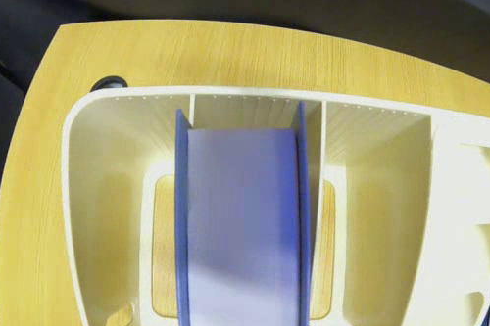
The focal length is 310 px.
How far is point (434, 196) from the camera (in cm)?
18.7
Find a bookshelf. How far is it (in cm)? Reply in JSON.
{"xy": [468, 234], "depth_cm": 19.6}
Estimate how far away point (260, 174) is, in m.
0.111
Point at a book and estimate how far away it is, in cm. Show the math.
Pixel: (241, 283)
Endpoints: (177, 301), (309, 298)
Size in pixels = √((309 - 177)² + (301 - 298)²) = 132 px
Real size ≈ 4.5 cm
Distance from the camera = focal length · real size / size in pixels = 310 · 4.5 / 132 = 10.6 cm
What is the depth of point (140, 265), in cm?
32.9
